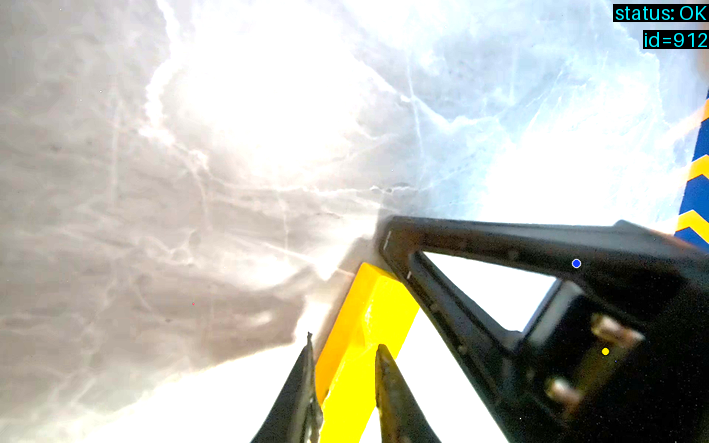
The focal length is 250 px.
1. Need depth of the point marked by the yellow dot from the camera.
6.0 centimetres
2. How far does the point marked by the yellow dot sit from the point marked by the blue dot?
2.0 centimetres
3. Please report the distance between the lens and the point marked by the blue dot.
6.2 centimetres
